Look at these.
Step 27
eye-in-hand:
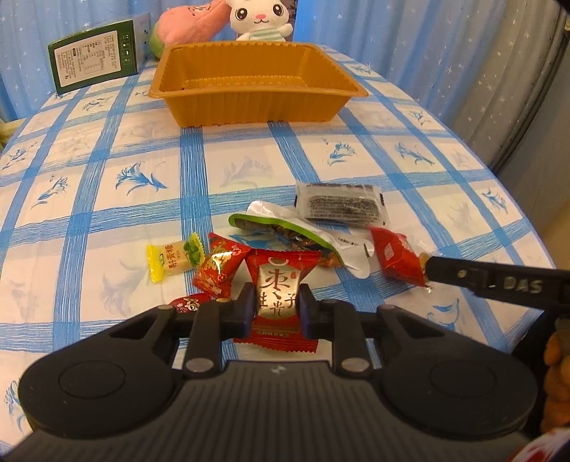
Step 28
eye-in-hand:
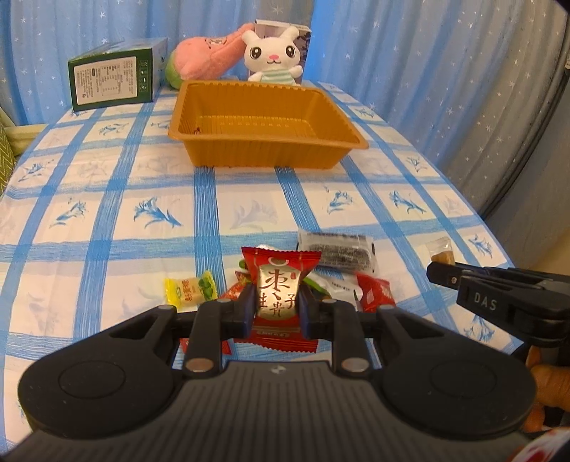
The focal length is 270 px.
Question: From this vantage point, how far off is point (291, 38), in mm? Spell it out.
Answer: Four hundred eighty-nine millimetres

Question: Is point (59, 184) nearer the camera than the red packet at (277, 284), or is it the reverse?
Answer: The red packet at (277, 284)

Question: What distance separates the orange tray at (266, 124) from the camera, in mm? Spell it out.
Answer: Four hundred sixty-seven millimetres

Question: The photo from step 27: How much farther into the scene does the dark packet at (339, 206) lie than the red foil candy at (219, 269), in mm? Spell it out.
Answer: Sixty-three millimetres

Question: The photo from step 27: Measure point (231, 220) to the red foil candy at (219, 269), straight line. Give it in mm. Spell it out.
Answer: Fifty-six millimetres

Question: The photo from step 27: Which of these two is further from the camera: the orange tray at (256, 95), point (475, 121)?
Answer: Point (475, 121)

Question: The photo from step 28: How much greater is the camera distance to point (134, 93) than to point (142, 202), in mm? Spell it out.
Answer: One hundred seventy-one millimetres

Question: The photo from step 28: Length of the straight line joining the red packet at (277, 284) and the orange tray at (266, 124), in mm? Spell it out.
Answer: Three hundred eighty-nine millimetres

